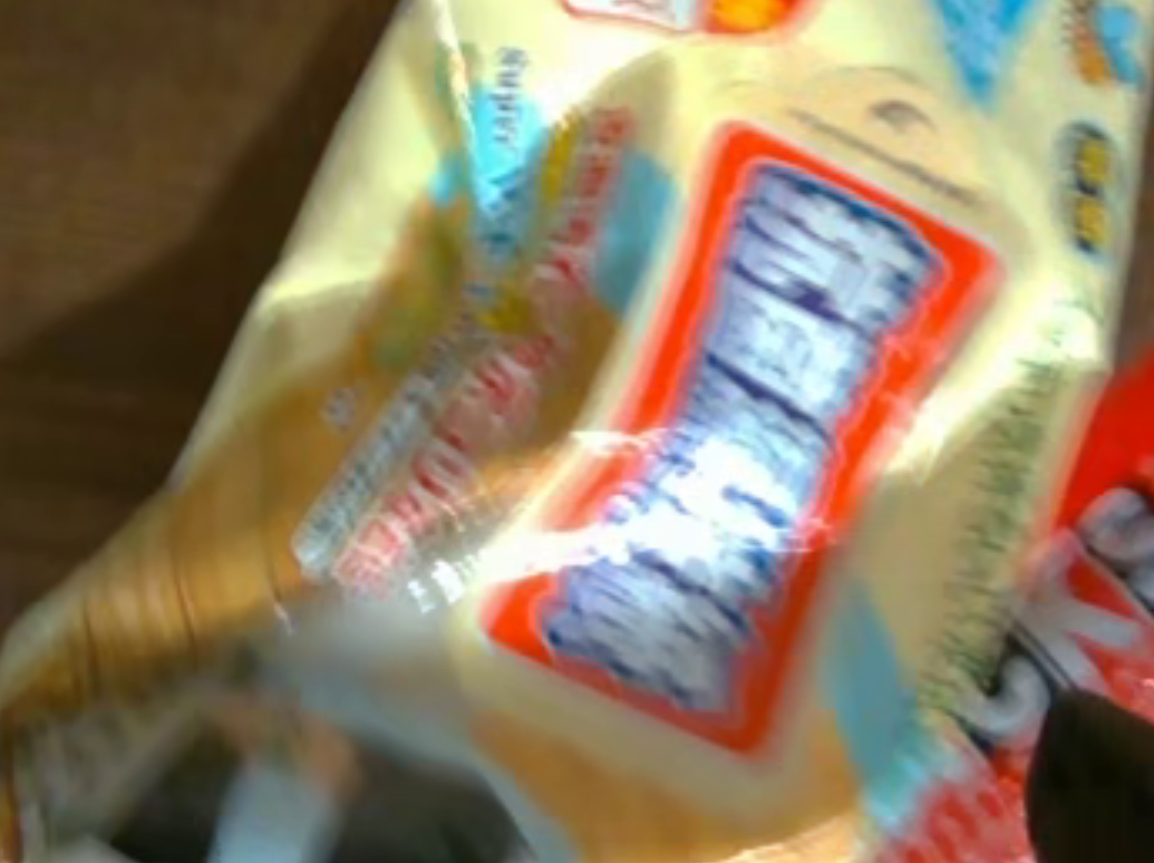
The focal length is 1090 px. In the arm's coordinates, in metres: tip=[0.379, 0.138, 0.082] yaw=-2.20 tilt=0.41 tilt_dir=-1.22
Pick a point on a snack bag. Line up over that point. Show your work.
Snack bag: at (556, 577)
Going straight down, the gripper lands at: (421, 585)
Gap right in the picture ≈ 0.018 m
Gap up in the picture ≈ -0.001 m
Picture right, in the arm's axes = (cos(yaw), sin(yaw)) = (cos(-2.20), sin(-2.20)) = (-0.589, -0.808)
Picture up, in the arm's axes = (-sin(yaw), cos(yaw)) = (0.808, -0.589)
Move = gap right × picture right + gap up × picture up = 0.018 × (-0.589, -0.808) + (-0.001) × (0.808, -0.589) = (-0.011, -0.014) m
Target = tip + move = (0.379, 0.138) + (-0.011, -0.014) = (0.368, 0.124) m
Distance to move = √((-0.011)² + (-0.014)²) = 0.018 m
Lined up before the move (within 0.02 m)? 0.018 < 0.02, so yes
